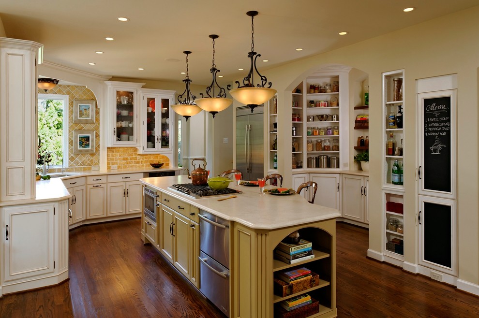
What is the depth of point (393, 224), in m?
3.770
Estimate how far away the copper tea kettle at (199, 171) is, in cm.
372.1
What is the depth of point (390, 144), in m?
3.768
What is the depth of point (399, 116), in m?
3.663
